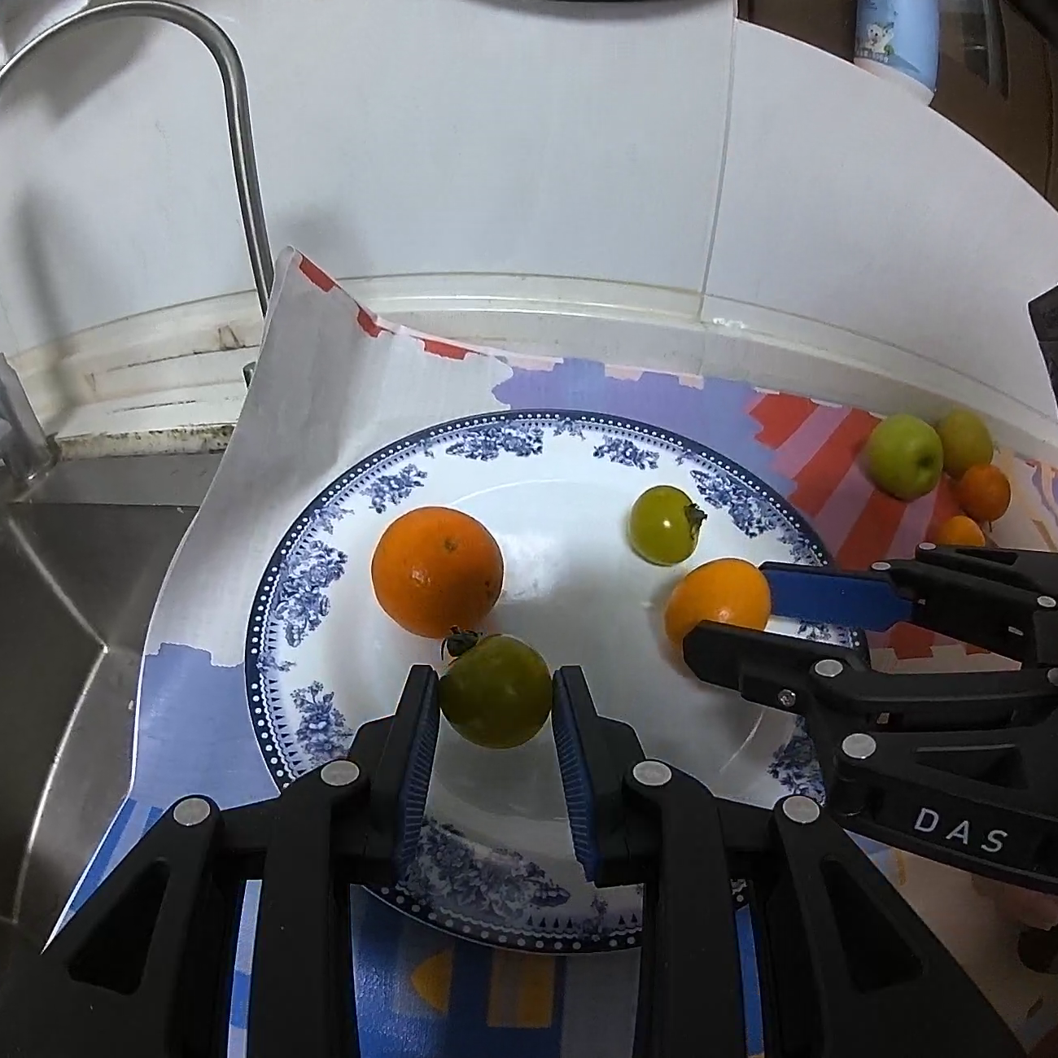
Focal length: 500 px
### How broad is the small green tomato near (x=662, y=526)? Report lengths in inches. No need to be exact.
Roughly 1 inch.

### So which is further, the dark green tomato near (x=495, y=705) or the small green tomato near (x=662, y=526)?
The small green tomato.

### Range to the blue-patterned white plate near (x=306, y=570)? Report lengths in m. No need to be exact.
Roughly 0.17 meters.

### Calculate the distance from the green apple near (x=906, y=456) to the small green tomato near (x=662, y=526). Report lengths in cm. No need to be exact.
Roughly 17 centimeters.

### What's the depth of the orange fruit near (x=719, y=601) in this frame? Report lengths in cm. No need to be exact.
Roughly 14 centimeters.

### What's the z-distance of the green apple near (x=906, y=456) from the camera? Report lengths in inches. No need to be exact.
Roughly 8 inches.

